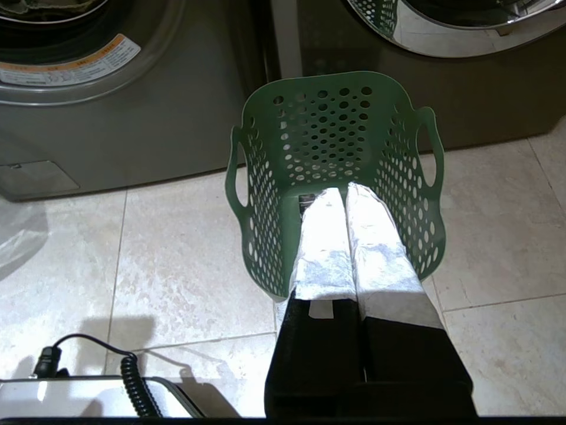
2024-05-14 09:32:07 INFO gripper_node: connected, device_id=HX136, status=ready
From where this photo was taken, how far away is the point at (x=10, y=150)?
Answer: 31.1 in
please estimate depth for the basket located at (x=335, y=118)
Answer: 28.4 in
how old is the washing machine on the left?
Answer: can't tell from a photo
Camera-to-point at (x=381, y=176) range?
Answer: 30.8 in
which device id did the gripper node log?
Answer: The gripper node logged device id HX136.
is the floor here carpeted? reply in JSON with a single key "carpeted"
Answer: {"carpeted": false}
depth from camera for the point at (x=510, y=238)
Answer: 31.1 in
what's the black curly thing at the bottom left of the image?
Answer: a coiled cable
